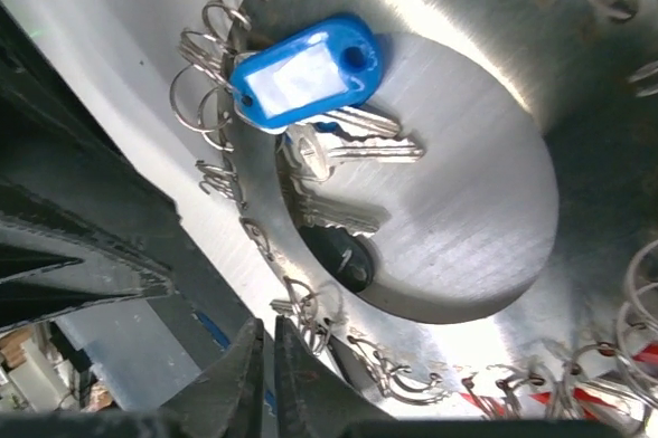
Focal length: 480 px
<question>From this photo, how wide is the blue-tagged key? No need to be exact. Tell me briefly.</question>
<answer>My estimate is 2 cm.</answer>
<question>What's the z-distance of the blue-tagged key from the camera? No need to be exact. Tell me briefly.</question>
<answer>Estimated at 13 cm.</answer>
